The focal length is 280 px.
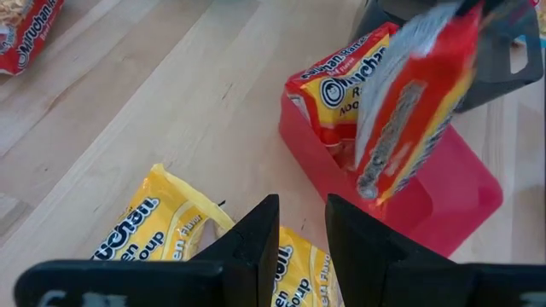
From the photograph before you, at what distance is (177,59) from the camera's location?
0.951 ft

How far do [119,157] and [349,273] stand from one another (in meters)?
0.228

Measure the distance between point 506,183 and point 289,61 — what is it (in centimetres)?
29.9

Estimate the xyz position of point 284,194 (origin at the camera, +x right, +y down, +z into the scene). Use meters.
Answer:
(0.009, 0.036, 0.263)

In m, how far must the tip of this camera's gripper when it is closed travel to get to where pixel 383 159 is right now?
0.076

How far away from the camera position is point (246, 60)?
30.9cm

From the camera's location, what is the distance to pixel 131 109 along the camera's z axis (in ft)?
0.849

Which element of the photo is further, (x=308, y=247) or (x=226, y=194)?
(x=226, y=194)

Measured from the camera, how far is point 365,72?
8.82 inches

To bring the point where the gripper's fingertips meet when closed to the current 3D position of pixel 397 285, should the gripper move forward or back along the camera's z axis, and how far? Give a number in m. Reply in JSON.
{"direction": "back", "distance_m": 0.055}

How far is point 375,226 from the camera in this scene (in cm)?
7.7

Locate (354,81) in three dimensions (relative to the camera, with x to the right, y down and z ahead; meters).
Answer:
(0.061, -0.058, 0.211)

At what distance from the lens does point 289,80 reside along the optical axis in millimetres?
197

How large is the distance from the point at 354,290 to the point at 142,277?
0.197 feet

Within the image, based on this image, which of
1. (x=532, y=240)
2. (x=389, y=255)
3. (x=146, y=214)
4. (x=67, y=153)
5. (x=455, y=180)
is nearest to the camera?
(x=389, y=255)

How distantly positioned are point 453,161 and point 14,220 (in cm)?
38.1

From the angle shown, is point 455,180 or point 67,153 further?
point 455,180

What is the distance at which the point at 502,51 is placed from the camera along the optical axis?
0.351 meters

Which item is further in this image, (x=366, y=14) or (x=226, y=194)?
(x=366, y=14)

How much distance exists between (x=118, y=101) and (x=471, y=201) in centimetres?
34.5

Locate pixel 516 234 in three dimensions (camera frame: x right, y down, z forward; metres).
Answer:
(0.270, 0.088, 0.306)

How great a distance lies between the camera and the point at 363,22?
0.299 m

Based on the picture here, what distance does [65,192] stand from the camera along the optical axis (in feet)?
0.727

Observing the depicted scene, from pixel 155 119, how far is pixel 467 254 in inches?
13.47

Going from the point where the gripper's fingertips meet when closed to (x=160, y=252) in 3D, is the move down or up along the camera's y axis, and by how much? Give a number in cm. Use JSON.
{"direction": "down", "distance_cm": 4.7}

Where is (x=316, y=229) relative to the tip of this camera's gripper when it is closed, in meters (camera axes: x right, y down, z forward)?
(0.028, 0.049, 0.147)

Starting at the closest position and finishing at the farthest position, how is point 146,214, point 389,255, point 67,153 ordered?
point 389,255
point 146,214
point 67,153
